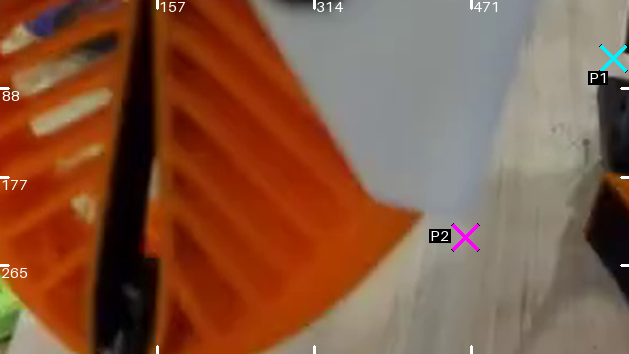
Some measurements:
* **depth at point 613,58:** 64.1 cm
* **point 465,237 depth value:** 44.5 cm
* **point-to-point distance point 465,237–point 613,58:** 27.9 cm
